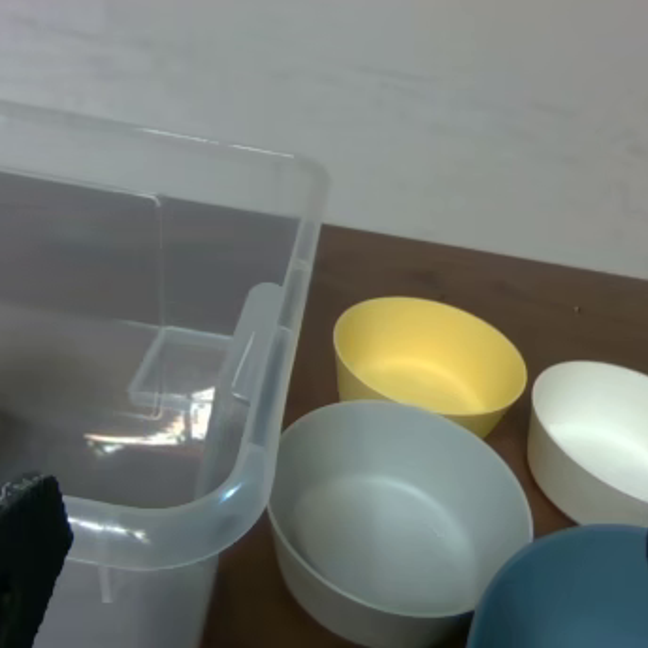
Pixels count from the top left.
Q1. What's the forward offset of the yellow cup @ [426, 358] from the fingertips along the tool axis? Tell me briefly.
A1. 297 mm in the pointing direction.

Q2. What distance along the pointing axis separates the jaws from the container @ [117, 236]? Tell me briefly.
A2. 274 mm from the fingertips.

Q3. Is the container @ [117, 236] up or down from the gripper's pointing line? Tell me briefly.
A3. The gripper should go down.

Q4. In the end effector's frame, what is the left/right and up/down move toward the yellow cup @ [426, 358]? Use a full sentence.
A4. Move the gripper 52 mm to the right and 136 mm down.

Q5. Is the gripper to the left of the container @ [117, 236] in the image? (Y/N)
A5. N

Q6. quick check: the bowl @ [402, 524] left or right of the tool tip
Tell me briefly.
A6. Right for the bowl @ [402, 524].

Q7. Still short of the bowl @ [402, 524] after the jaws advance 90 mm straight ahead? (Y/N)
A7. Y

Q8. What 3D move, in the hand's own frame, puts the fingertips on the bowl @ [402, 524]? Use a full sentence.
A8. It's 26 mm to the right, 153 mm down and 159 mm forward in the gripper's frame.

